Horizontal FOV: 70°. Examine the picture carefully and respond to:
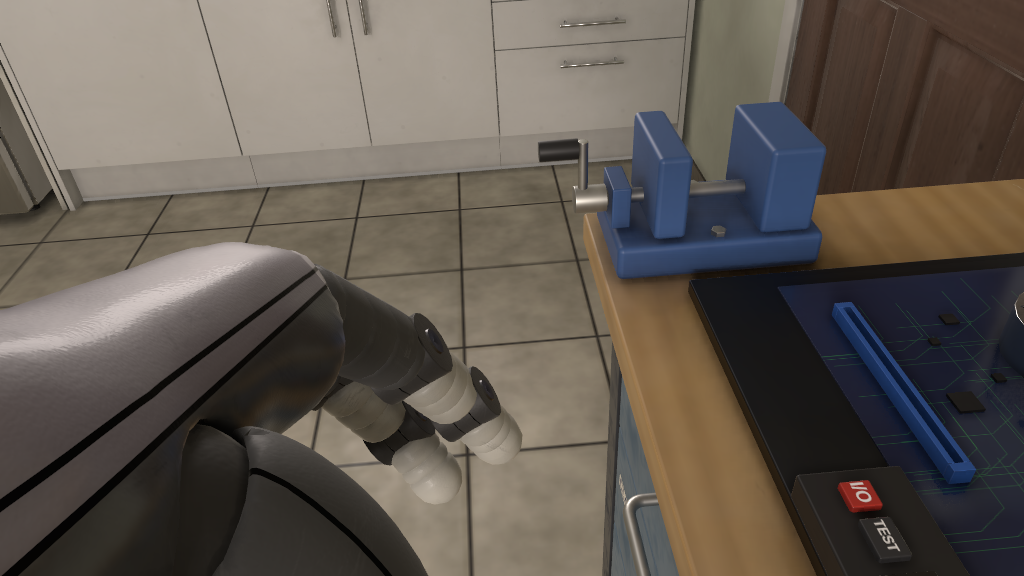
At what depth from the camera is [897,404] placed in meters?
0.43

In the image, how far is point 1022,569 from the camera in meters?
0.35

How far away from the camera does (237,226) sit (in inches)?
92.83

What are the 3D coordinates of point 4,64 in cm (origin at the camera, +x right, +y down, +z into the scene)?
(-152.3, -67.1, 219.9)

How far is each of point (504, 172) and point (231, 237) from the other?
0.93 m

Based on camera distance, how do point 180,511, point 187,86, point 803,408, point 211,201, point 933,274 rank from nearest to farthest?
point 180,511, point 803,408, point 933,274, point 187,86, point 211,201

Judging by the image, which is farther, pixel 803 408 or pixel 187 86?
pixel 187 86

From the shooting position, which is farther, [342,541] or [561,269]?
[561,269]

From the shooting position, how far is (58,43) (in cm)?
217.5

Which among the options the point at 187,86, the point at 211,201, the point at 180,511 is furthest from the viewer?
the point at 211,201

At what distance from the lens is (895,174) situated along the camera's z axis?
128.0 cm

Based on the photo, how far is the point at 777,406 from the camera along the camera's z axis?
442mm

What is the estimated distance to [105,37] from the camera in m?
2.17

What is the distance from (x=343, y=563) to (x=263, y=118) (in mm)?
2479

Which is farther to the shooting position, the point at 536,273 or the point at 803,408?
the point at 536,273

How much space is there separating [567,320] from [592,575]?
0.72m

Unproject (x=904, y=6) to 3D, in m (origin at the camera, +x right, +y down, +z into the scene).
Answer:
(0.640, -0.459, 1.195)

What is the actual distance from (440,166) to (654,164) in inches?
82.44

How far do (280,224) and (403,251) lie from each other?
461 mm

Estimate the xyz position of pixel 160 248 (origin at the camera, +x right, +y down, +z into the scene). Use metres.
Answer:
(-1.090, -0.122, 2.272)

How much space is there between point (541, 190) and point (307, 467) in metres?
2.40

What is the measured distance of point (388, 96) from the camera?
92.27 inches

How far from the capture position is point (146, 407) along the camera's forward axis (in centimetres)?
6.7
